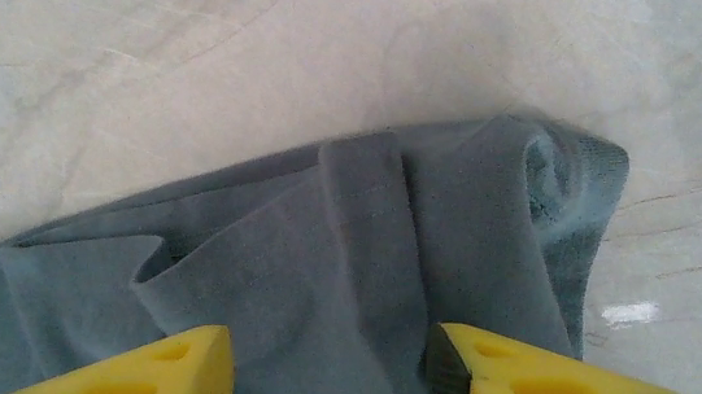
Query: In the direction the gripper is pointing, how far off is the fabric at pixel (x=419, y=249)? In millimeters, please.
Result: 46 mm
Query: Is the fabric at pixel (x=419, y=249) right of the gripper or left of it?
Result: right
